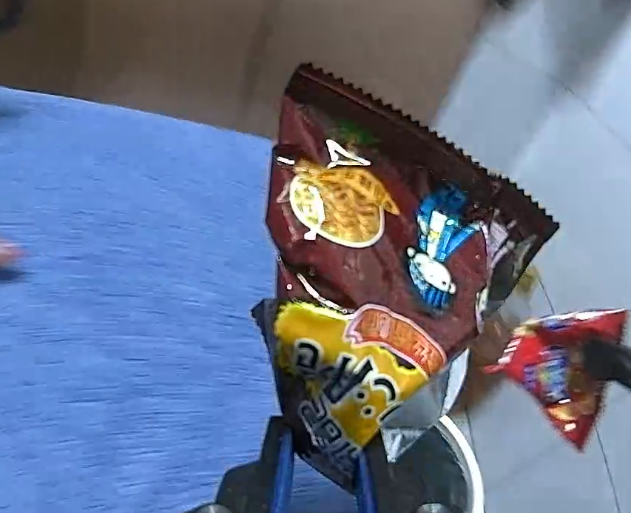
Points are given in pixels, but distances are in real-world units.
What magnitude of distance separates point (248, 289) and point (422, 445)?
14.36 inches

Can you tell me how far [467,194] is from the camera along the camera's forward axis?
10.8 cm

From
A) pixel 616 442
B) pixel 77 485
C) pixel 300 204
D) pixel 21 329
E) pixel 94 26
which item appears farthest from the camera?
pixel 94 26

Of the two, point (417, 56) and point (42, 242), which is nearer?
point (42, 242)

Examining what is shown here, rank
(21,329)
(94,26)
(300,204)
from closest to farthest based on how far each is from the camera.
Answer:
(300,204) < (21,329) < (94,26)

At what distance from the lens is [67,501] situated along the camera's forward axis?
161 millimetres

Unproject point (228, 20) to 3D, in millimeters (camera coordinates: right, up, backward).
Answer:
(-192, 530, -906)

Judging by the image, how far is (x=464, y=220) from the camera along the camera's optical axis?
0.108 m

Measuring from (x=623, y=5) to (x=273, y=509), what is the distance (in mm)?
974

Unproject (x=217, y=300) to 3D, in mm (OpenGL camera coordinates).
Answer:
(-61, -27, -279)

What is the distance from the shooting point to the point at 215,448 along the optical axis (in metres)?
0.206

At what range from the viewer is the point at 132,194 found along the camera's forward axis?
0.329m

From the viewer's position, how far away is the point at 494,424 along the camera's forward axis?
0.772 m

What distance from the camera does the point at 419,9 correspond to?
88.3cm

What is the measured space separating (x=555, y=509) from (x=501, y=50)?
0.851 metres

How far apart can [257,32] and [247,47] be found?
1.65 inches

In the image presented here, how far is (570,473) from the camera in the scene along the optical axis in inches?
21.66

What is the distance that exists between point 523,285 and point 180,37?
2.881ft

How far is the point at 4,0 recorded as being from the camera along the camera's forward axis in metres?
0.281

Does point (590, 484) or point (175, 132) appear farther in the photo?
point (590, 484)

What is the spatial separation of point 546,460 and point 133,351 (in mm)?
663

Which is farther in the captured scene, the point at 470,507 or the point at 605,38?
the point at 605,38

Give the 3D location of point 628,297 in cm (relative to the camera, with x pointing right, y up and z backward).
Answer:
(45.5, -4.6, -54.9)
